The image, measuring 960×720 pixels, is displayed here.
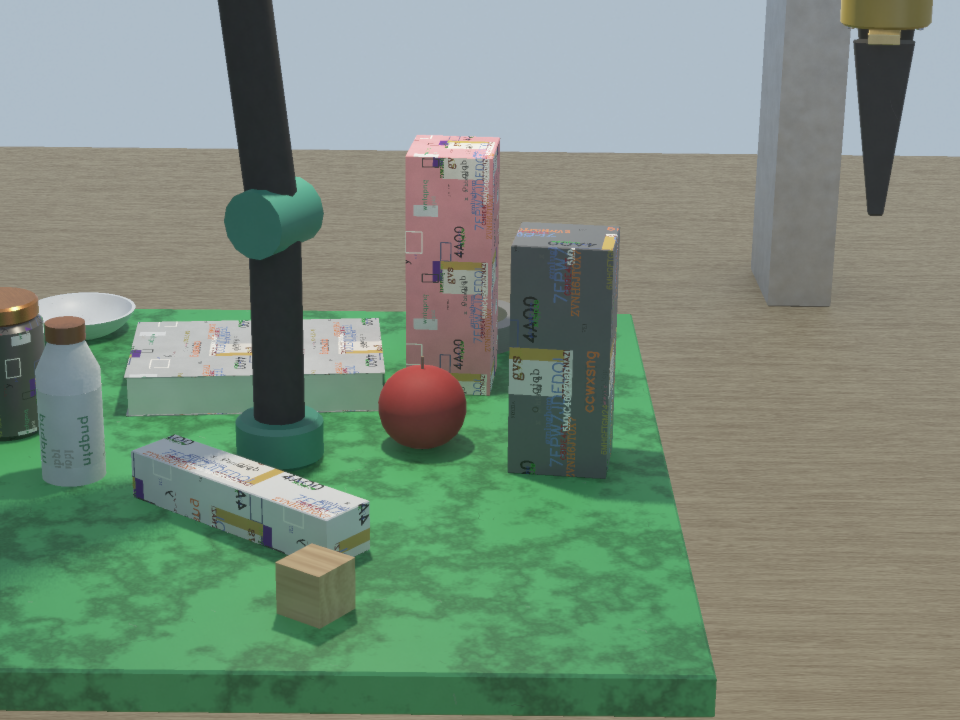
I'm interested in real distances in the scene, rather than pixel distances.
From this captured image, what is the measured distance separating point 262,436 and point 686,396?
257.0 cm

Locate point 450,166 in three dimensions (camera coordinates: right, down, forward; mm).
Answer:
(-24, -160, 1607)

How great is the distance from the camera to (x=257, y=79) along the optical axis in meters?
1.423

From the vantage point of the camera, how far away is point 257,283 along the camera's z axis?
147.2 centimetres

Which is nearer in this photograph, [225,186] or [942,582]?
[942,582]

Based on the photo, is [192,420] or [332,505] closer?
[332,505]

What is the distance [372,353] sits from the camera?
5.473 ft

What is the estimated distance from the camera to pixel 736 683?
2.854 metres

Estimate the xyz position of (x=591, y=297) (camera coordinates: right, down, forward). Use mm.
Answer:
(83, -47, 1454)

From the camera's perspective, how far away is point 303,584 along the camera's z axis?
1258 millimetres

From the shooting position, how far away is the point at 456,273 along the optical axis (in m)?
1.637

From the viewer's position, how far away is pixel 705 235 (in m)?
5.154

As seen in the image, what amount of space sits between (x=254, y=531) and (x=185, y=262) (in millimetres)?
3554

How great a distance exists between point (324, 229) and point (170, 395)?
358.0 centimetres

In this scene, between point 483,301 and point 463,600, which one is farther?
point 483,301

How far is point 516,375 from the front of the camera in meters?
1.482

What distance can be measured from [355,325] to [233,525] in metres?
0.383
